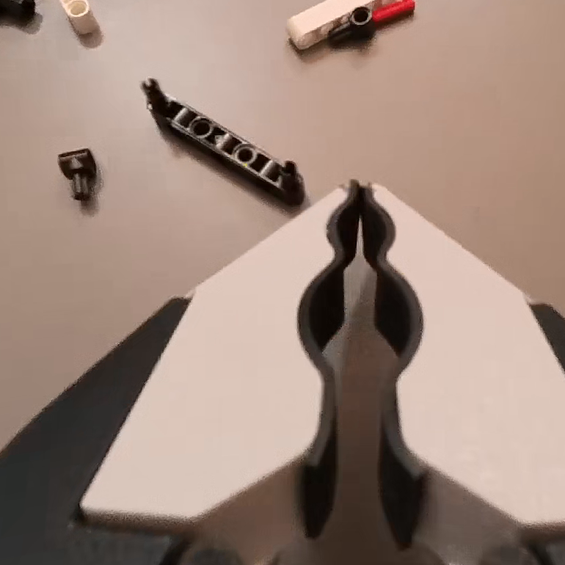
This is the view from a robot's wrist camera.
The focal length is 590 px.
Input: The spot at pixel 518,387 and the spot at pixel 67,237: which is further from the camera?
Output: the spot at pixel 67,237
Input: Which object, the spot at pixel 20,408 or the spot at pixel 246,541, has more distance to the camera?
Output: the spot at pixel 20,408
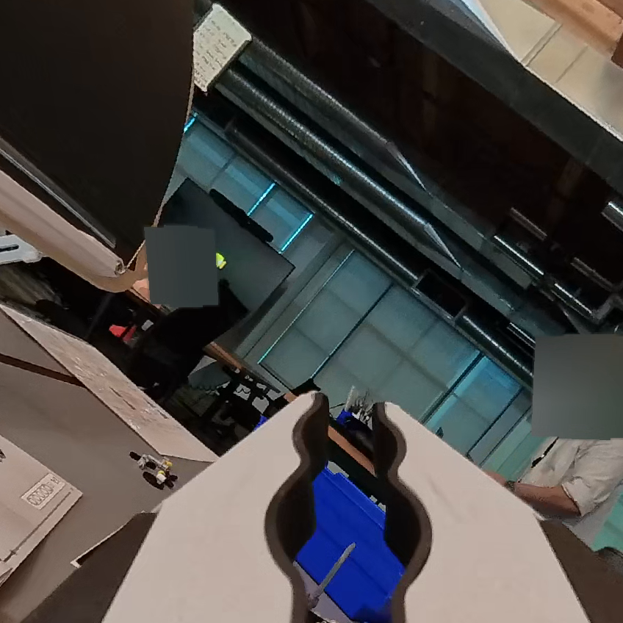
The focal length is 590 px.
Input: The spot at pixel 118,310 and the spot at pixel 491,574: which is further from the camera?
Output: the spot at pixel 118,310
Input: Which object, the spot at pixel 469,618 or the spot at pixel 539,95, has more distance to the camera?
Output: the spot at pixel 539,95
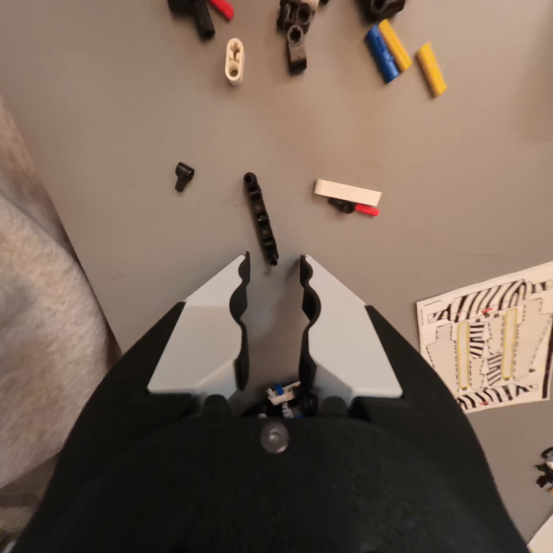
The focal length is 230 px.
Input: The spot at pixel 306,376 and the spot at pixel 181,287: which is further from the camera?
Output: the spot at pixel 181,287
